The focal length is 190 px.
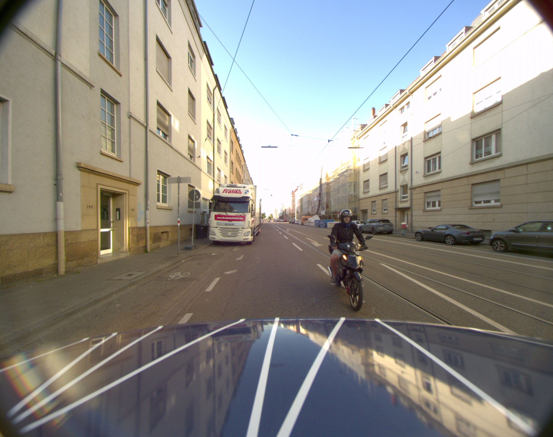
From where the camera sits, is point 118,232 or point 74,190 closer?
point 74,190

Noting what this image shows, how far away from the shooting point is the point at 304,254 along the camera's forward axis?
29.3 ft

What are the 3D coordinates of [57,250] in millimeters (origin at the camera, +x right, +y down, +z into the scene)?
(-5421, 725, 4772)

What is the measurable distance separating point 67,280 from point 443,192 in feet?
73.9

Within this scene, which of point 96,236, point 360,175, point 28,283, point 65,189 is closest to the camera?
point 28,283

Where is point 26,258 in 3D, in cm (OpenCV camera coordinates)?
(-551, 84, 427)

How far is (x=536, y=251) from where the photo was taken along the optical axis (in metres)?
7.94

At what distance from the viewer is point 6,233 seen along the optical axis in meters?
3.97

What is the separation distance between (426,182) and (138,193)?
2200 cm

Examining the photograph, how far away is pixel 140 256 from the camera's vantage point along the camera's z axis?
8.09m

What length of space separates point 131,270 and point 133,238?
7.09 ft

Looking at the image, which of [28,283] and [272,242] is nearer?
[28,283]

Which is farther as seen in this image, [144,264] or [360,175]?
[360,175]

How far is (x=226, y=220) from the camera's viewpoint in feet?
35.4

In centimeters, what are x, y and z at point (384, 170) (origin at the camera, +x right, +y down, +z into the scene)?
(1335, -625, 2430)

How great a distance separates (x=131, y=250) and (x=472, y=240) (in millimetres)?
16868

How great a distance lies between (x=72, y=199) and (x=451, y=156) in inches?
882

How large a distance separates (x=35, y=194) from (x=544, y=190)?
67.4 feet

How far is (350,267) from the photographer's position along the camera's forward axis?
3484 millimetres

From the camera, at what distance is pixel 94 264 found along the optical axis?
5956 millimetres

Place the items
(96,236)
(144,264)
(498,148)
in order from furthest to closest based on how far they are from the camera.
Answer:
(498,148) → (144,264) → (96,236)

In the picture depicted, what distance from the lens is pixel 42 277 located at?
4565 mm

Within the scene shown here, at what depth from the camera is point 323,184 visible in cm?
4371
